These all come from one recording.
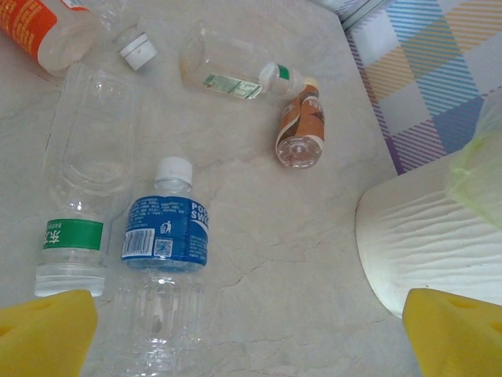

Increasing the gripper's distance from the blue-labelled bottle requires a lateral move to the right.
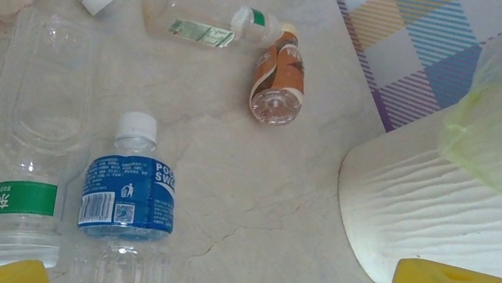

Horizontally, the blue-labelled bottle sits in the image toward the left.
